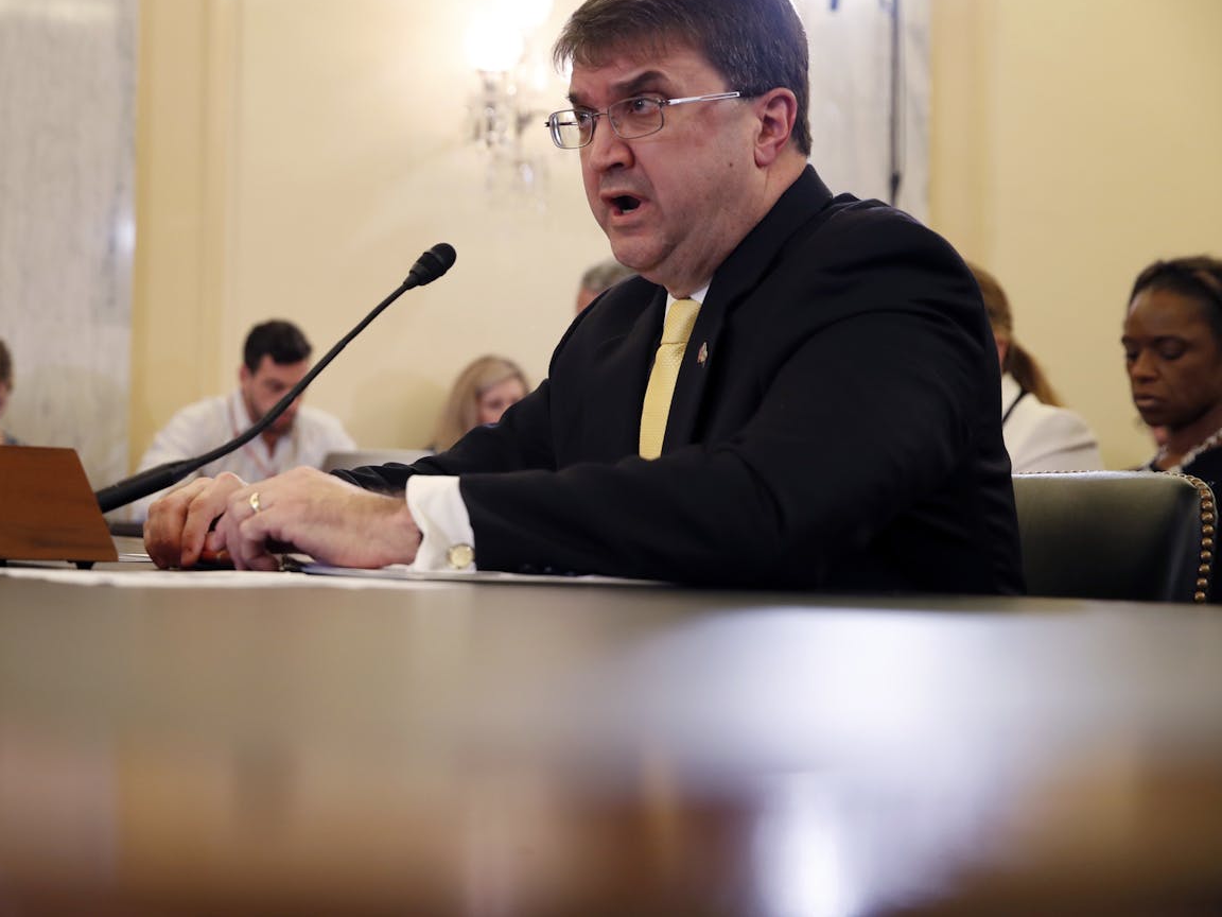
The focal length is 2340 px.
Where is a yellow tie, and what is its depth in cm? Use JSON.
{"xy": [665, 375], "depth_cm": 200.8}
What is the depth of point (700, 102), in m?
2.02
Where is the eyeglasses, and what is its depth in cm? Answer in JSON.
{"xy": [621, 117], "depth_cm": 204.7}
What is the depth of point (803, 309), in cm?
178.7
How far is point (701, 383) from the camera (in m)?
1.87
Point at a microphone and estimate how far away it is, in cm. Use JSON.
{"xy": [185, 467], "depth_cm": 196.8}
